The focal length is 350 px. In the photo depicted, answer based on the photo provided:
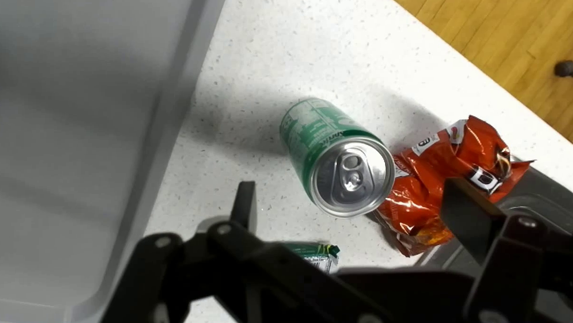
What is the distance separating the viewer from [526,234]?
0.346 ft

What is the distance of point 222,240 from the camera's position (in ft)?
0.350

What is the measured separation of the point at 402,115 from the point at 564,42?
4.688 ft

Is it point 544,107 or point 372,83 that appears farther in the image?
point 544,107

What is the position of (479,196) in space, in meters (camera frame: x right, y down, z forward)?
(0.078, 0.014, 0.140)

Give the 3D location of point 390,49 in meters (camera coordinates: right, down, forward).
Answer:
(0.087, -0.094, 0.288)

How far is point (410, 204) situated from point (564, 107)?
1.568 m

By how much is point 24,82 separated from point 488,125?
343 mm

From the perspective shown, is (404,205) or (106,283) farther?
(106,283)

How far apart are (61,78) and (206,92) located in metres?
0.101

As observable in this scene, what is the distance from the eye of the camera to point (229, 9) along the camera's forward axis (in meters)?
0.251

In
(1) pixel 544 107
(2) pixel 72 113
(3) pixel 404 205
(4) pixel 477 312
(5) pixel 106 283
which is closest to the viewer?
(4) pixel 477 312

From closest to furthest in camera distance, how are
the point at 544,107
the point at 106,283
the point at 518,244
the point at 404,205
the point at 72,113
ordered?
1. the point at 518,244
2. the point at 72,113
3. the point at 404,205
4. the point at 106,283
5. the point at 544,107

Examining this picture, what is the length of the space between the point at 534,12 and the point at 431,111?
1279 millimetres

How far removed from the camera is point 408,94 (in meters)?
0.307

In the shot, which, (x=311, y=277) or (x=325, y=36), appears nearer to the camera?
(x=311, y=277)

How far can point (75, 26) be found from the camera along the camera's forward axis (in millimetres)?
234

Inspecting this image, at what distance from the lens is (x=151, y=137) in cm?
27.2

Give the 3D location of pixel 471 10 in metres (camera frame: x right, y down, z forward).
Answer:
(0.633, -0.518, 1.177)

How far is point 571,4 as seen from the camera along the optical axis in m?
1.246

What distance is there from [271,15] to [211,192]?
6.15 inches

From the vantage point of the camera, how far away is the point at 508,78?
4.326 feet

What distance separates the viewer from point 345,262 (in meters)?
0.372
